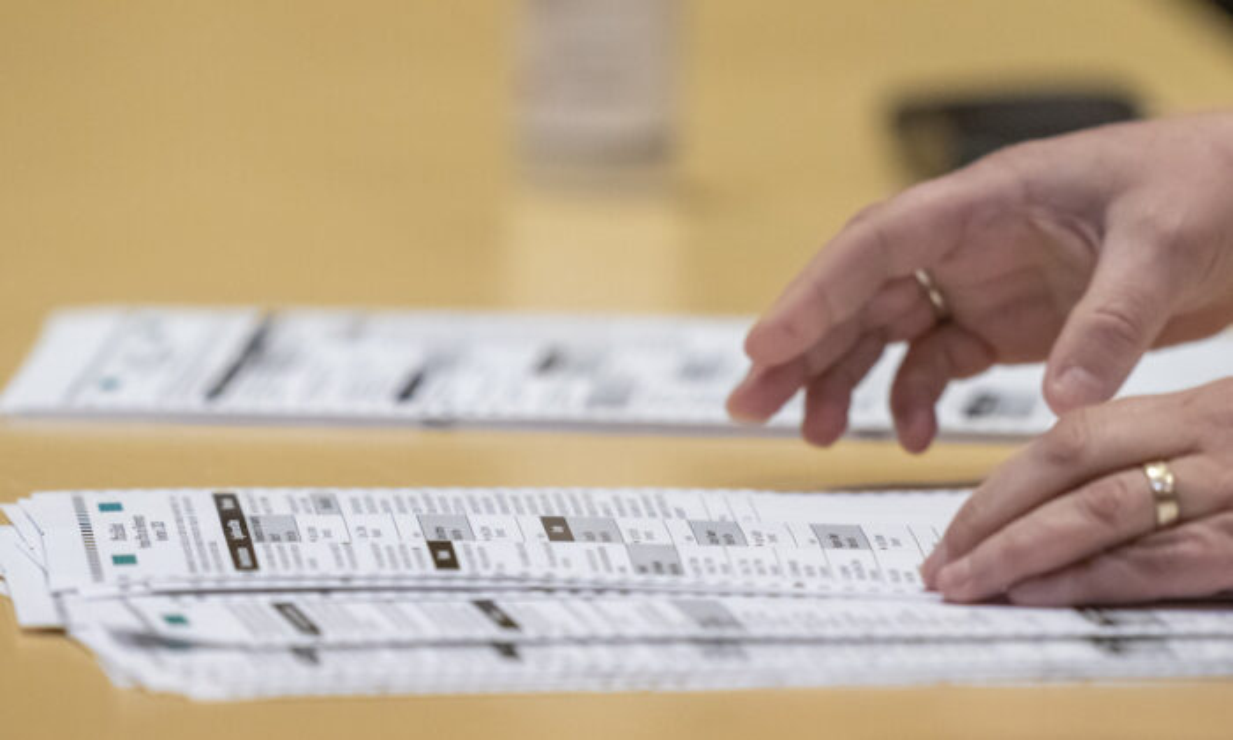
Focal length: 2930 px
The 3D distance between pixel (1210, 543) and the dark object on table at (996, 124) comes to 0.61 m.
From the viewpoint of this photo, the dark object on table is 1.69 m away.
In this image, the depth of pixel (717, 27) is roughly 2.06 m.
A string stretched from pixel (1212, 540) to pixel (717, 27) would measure 1.00 m.
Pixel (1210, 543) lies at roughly 1.11 m from the camera.
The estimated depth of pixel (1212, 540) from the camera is 1.12 m.
